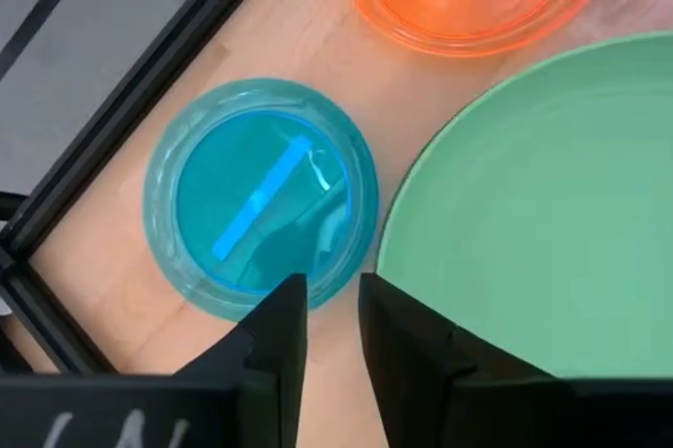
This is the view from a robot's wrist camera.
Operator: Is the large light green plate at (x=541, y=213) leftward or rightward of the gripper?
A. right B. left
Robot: A
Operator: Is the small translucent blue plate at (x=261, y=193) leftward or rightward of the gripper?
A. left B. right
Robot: A
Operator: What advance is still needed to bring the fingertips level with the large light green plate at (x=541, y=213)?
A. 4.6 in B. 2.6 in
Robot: A
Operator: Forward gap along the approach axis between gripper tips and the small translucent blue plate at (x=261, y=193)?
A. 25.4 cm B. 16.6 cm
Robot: B
